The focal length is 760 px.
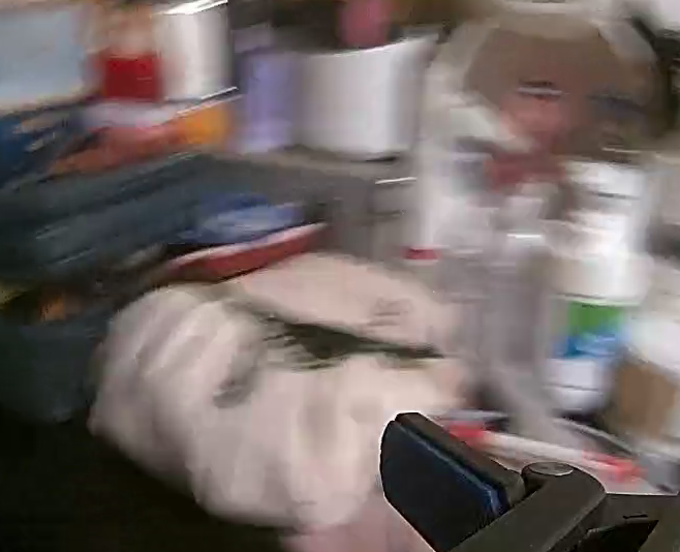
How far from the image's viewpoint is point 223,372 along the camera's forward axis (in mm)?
417

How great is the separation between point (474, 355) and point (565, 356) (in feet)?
0.241

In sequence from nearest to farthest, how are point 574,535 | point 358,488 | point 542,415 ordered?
point 574,535, point 358,488, point 542,415

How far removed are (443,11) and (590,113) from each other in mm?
162

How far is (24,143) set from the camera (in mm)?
571

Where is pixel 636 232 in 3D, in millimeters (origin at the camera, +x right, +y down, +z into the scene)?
(252, -33, 620)

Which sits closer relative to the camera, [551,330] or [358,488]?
[358,488]

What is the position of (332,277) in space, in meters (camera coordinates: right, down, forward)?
(-0.005, 0.001, 0.504)

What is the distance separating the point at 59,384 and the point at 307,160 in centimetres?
28.8

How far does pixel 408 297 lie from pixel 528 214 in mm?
166

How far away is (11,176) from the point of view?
1.691ft

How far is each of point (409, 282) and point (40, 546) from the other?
0.285 metres

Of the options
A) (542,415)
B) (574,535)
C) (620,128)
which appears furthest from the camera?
(620,128)

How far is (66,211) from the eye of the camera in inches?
19.30

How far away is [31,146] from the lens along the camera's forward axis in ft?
1.886

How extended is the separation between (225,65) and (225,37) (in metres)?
0.026

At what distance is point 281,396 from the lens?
0.409 m

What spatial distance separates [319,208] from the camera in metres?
0.660

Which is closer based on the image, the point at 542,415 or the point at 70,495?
the point at 70,495

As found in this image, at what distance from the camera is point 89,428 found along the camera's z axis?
0.492m

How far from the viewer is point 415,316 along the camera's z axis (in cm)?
48.9

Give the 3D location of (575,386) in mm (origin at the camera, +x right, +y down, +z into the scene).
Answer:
(188, 86, 590)

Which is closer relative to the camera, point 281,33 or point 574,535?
point 574,535
